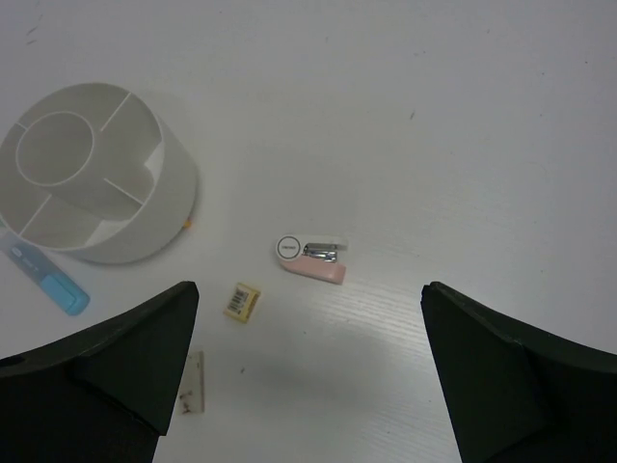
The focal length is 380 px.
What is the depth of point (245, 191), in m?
0.388
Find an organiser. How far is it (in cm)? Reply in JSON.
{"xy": [97, 182], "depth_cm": 29.4}
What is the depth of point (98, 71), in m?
0.441
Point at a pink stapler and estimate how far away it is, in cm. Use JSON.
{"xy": [310, 256], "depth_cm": 34.5}
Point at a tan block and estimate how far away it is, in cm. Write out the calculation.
Pixel: (241, 300)
Endpoints: (235, 318), (249, 287)
Size in pixels = sqrt((249 - 235)^2 + (318 - 287)^2) = 34 px
True size ≈ 3.1 cm
Distance = focal length * true size / size in pixels = 380 * 3.1 / 34 = 34.6 cm
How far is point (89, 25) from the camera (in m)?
0.459
